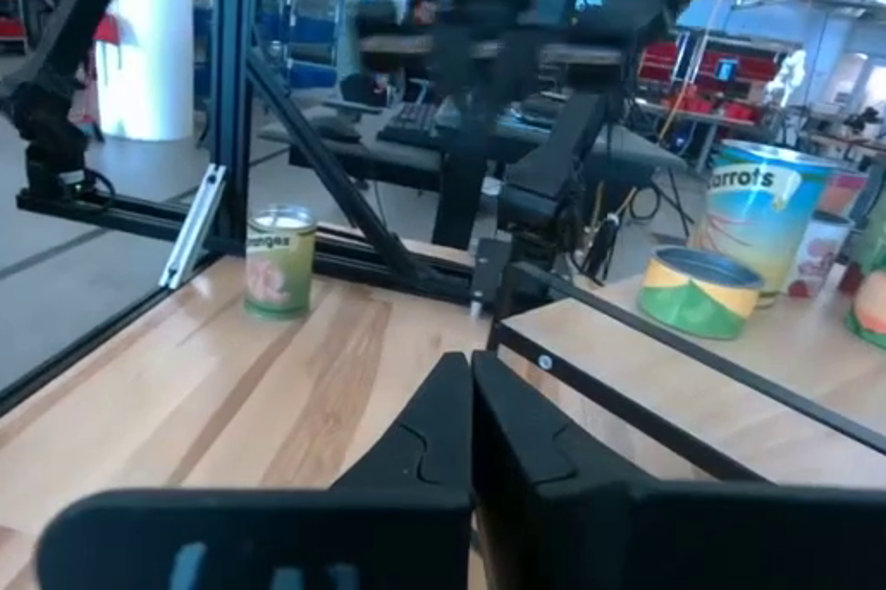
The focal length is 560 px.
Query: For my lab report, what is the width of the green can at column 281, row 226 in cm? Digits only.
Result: 6.2
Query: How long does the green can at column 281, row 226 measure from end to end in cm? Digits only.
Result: 11.2
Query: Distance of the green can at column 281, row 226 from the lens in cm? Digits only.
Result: 52.1
